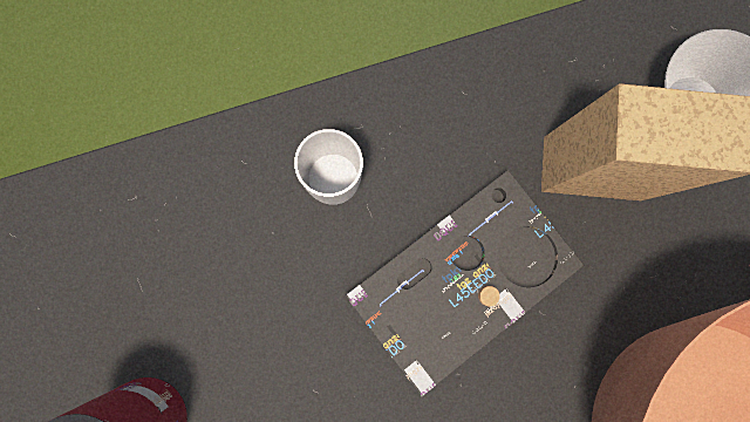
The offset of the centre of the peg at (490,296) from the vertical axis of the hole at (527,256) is 5 centimeters.
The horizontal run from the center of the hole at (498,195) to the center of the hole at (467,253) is 6 centimeters.
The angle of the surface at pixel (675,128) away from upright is 90°.
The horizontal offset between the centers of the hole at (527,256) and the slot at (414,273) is 10 centimeters.
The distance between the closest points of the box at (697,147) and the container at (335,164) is 15 centimeters.
